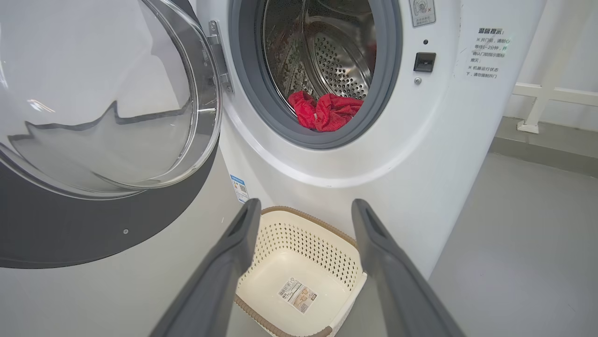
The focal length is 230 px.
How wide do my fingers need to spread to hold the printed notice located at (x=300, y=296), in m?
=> 0.053 m, roughly.
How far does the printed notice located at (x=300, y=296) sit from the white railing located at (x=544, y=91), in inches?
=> 47.4 in or so.
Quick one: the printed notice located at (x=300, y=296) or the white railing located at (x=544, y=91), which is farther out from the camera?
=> The white railing lies farther out.
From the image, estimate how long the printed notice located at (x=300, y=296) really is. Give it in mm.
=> I'd put the printed notice located at (x=300, y=296) at 79 mm.
